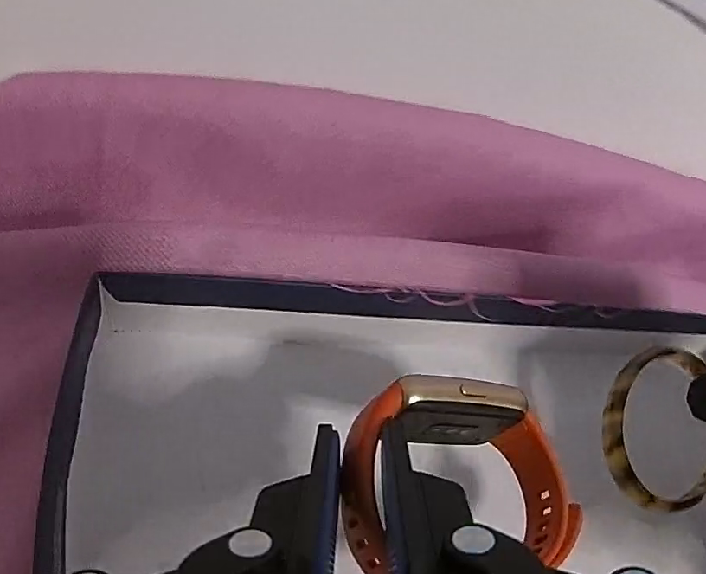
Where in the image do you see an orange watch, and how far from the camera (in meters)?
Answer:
column 526, row 480, 0.144 metres
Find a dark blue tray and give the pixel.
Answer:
column 67, row 437
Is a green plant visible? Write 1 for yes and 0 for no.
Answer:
0
